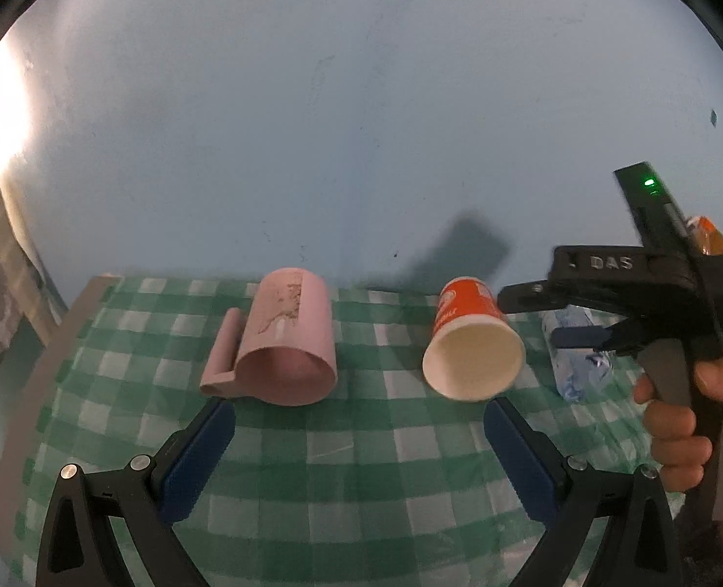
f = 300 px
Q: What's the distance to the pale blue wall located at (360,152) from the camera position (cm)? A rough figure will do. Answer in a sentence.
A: Seen from the camera, the pale blue wall located at (360,152) lies at a depth of 26 cm.
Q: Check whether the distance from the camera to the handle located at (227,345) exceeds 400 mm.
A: no
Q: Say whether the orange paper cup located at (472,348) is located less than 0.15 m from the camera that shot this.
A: no
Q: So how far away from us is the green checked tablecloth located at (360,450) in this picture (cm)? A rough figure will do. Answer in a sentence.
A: From where the picture was taken, the green checked tablecloth located at (360,450) is about 20 cm away.
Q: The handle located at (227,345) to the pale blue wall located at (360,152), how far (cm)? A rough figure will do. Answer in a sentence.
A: In the real scene, the handle located at (227,345) and the pale blue wall located at (360,152) are separated by 21 cm, point to point.
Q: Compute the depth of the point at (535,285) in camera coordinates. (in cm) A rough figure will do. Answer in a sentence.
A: From the lens, the point at (535,285) is about 15 cm away.
